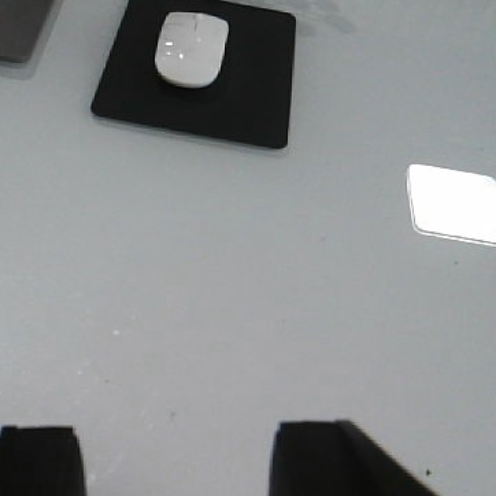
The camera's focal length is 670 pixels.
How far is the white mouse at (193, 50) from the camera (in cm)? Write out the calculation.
Physical span ≈ 5.7 cm
Opposite edges: (158, 43), (223, 56)
Span in pixels = sqrt((223 - 158)^2 + (56 - 43)^2) = 66 px
Distance = focal length * physical span / span in pixels = 670 * 5.7 / 66 = 57.9 cm
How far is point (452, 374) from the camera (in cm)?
43.5
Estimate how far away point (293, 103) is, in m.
0.590
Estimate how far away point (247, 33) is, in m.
0.644
